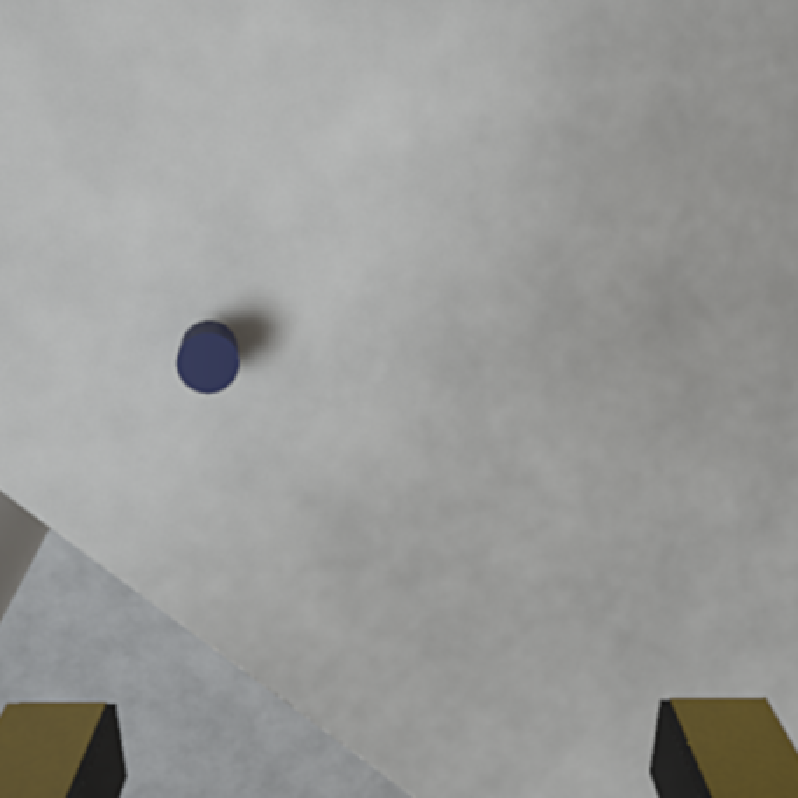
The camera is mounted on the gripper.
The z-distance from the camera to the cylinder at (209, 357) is 35.3 centimetres.
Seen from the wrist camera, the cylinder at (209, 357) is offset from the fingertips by 7.5 centimetres left.
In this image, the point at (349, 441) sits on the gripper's left.
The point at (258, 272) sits 30.8 centimetres from the gripper's fingertips.
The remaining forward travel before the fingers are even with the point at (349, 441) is 29.5 centimetres.
